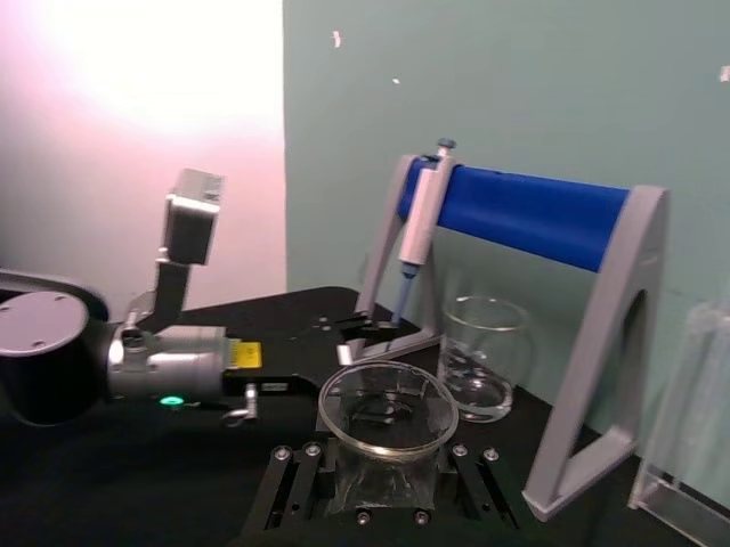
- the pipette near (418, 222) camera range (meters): 0.48
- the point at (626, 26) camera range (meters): 0.41
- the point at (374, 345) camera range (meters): 0.62
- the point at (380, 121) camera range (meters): 0.73
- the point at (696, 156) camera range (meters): 0.38
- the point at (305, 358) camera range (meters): 0.35
